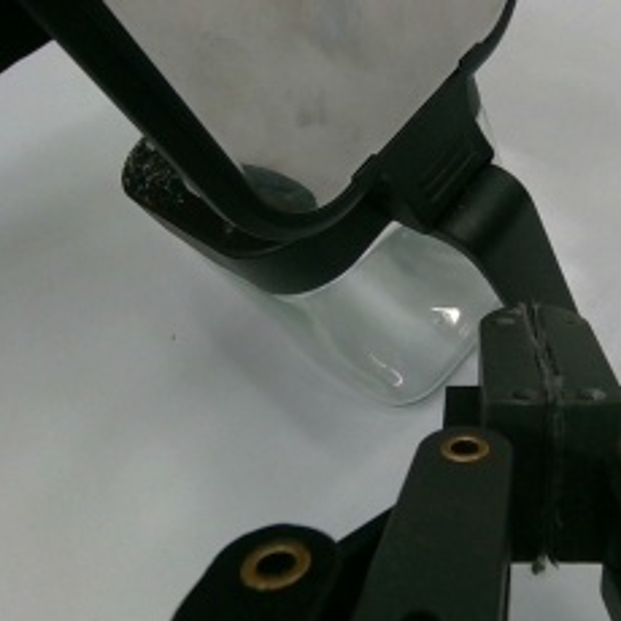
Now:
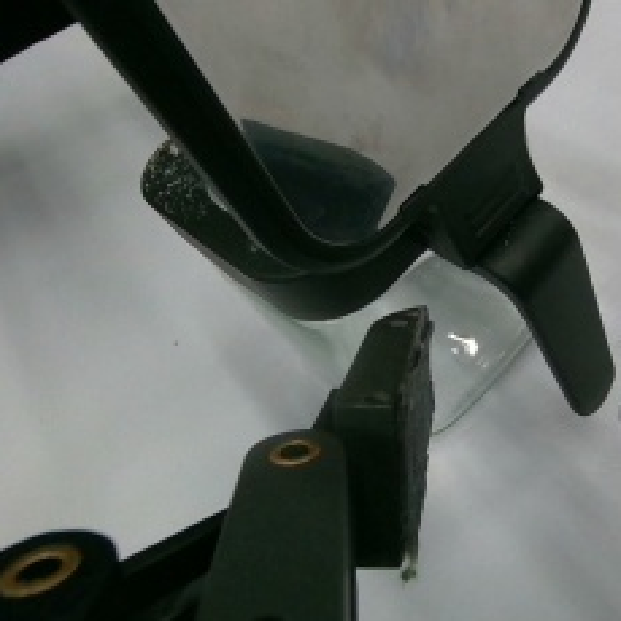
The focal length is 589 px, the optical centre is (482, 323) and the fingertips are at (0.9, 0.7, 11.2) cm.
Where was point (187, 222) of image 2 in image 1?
[167, 212]
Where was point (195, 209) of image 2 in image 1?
[173, 198]
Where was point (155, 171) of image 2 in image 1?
[133, 166]
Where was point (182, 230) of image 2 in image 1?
[163, 220]
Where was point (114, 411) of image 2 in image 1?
[121, 407]
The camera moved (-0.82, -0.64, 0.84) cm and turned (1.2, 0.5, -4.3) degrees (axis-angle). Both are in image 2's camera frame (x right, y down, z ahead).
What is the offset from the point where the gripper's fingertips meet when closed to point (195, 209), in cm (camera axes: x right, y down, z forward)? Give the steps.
Match in image 1: (173, 198)
Lens distortion: small
Without the rotation = (173, 198) rotated by (-1.2, -0.5, 4.3) degrees = (178, 187)
Parallax in y = 187 - 209 = -22 px
Pixels from centre = 187 - 323 = -136 px
Depth = (focal length * move down - pixels from centre * move ahead) / parallax = (589 * (-0.64) - (-136) * 0.84) / (-22) = (-376.96 - (-114.24)) / (-22) = -262.72 / (-22) = 11.9 cm
Right of the camera = (x - centre x) * depth / focal length = (195 - 482) * 11.9 / 589 = -5.8 cm
Down from the camera = (y - centre y) * depth / focal length = (209 - 323) * 11.9 / 589 = -2.3 cm
Offset = (right, down, depth) - fingertips = (-5.8, -2.3, 11.9) - (0.9, 0.7, 11.2) = (-6.7, -3.0, 0.7) cm
Between the fingers? no
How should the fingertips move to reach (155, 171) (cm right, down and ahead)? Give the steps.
Match in image 1: (133, 166)
Lens distortion: small
Without the rotation = (133, 166) rotated by (-1.2, -0.5, 4.3) degrees = (140, 153)
Parallax in y = 153 - 171 = -18 px
Pixels from centre = 153 - 323 = -170 px
Depth = (focal length * move down - pixels from centre * move ahead) / parallax = (589 * (-0.64) - (-170) * 0.84) / (-18) = (-376.96 - (-142.8)) / (-18) = -234.16 / (-18) = 13.0 cm
Right of the camera = (x - centre x) * depth / focal length = (155 - 482) * 13.0 / 589 = -7.2 cm
Down from the camera = (y - centre y) * depth / focal length = (171 - 323) * 13.0 / 589 = -3.4 cm
Offset = (right, down, depth) - fingertips = (-7.2, -3.4, 13.0) - (0.9, 0.7, 11.2) = (-8.1, -4.1, 1.8) cm
Between the fingers? no
